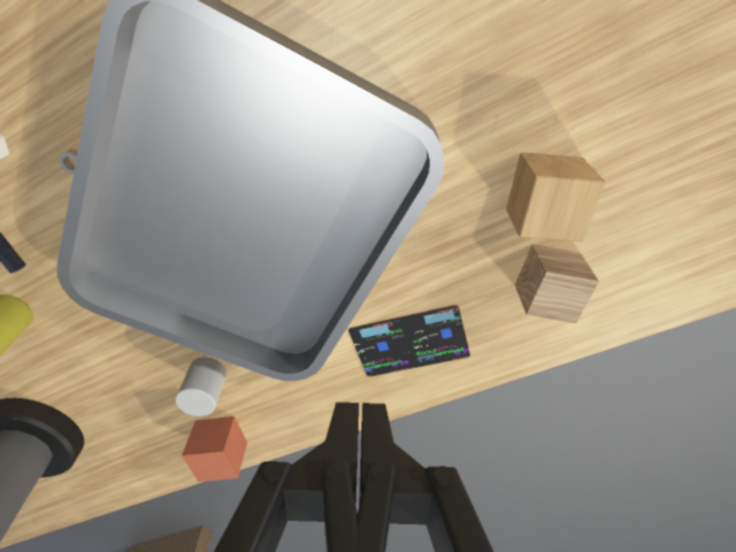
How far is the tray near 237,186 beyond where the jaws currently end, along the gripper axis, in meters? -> Something like 0.192 meters.
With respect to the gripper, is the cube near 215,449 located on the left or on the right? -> Left for the cube near 215,449.
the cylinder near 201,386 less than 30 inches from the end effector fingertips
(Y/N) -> Y
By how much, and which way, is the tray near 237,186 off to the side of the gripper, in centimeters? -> Around 8.3 centimeters left.
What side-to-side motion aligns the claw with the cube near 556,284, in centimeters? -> Around 11.8 centimeters right.
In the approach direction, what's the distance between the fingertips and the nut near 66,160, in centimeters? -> 19.3 centimeters or so.
